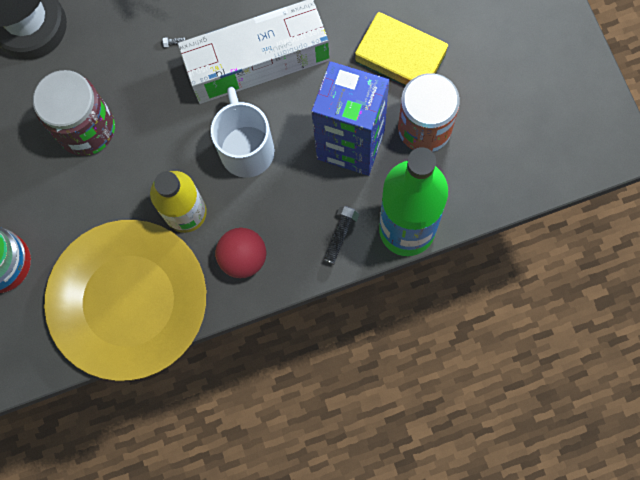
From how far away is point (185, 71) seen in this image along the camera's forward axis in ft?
4.628

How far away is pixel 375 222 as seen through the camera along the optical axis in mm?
1351

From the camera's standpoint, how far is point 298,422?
200.0 cm

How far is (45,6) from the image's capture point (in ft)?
4.601

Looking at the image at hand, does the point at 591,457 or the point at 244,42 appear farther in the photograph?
the point at 591,457

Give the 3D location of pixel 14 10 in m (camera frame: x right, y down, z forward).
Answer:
(-0.397, -0.299, 1.300)

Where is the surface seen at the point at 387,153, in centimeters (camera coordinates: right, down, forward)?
(9.3, -11.9, 137.3)

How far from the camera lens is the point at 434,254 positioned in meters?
1.349

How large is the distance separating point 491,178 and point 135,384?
0.979m

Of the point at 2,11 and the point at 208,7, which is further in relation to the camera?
the point at 208,7

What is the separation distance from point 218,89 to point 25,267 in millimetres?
353

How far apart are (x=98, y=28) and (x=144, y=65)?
90mm

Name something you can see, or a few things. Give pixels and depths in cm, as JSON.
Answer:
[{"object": "can", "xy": [428, 111], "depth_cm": 126.9}]

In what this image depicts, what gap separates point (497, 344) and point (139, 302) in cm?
92.2

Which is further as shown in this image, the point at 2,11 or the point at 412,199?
the point at 2,11

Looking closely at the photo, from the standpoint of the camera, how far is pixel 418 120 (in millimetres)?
1266

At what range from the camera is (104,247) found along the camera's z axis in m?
1.345

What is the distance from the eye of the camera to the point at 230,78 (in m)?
1.351
